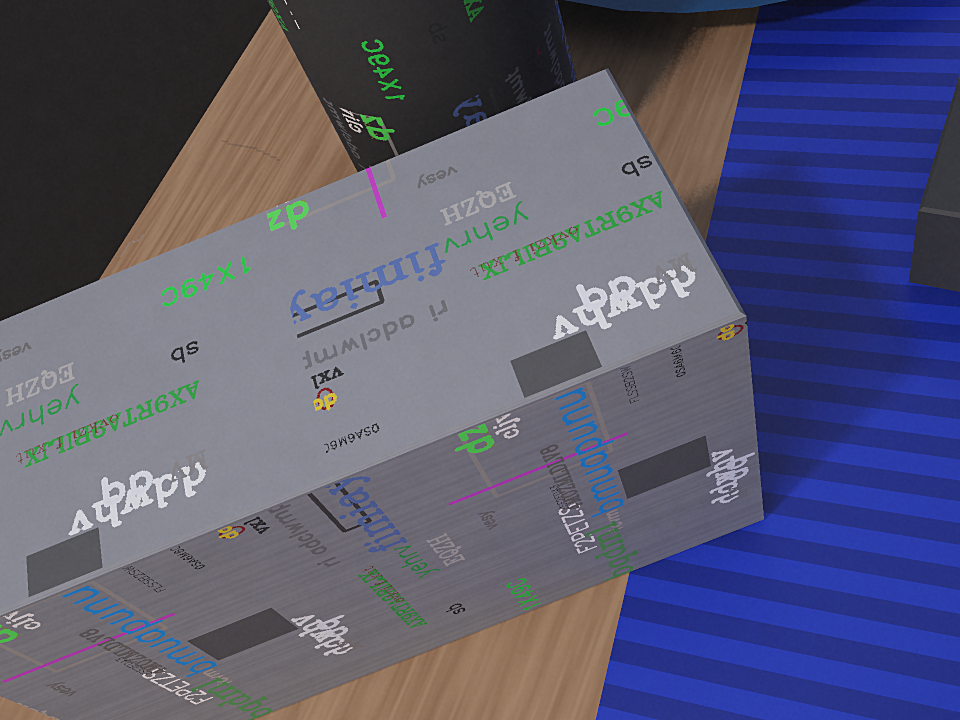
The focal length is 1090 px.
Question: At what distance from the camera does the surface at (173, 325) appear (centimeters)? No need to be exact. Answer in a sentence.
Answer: In this image, the depth of the surface at (173, 325) is roughly 21 centimeters.

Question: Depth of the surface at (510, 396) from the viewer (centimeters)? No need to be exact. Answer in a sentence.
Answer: In camera coordinates, the surface at (510, 396) has a depth of 18 centimeters.

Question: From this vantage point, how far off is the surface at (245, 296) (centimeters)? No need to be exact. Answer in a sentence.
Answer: The surface at (245, 296) lies at roughly 21 centimeters from the camera.

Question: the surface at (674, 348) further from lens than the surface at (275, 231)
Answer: nope

